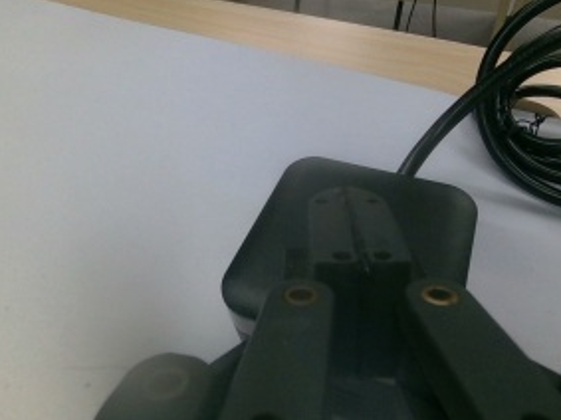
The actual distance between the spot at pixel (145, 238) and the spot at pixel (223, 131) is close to 8.0 centimetres.
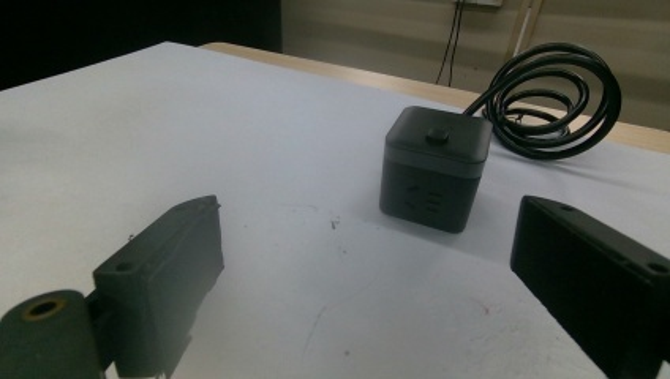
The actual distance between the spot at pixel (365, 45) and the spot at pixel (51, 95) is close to 131.3 centimetres.
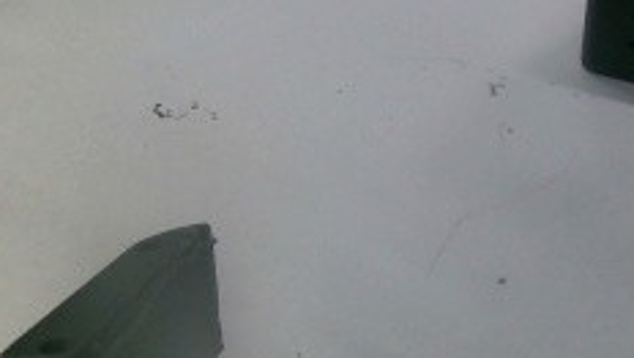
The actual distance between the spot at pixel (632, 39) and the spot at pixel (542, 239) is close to 8.3 centimetres.
